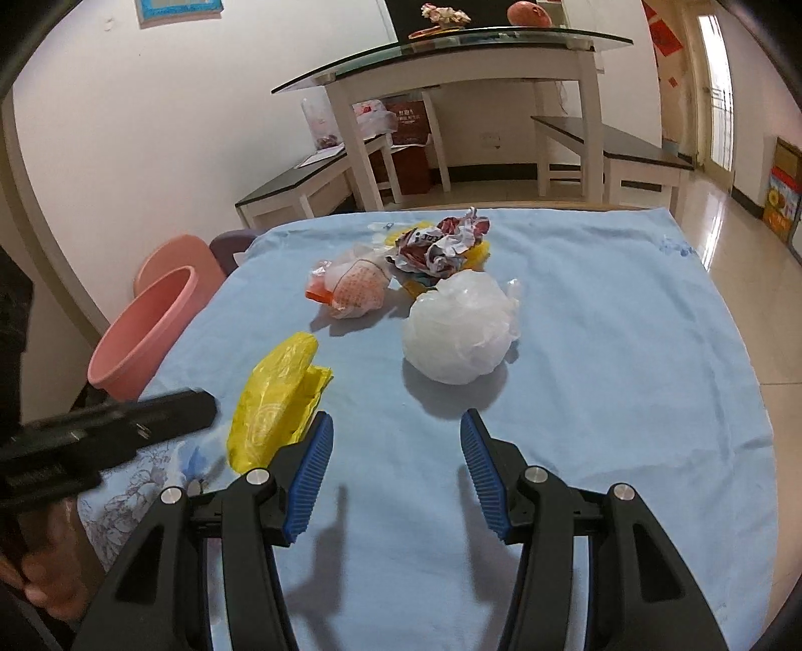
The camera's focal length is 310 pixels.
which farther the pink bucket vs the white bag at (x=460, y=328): the pink bucket
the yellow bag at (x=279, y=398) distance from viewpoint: 0.157 meters
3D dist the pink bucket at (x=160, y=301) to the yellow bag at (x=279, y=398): 0.417 meters
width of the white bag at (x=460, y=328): 0.062 meters
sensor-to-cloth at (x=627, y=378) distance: 0.140 meters
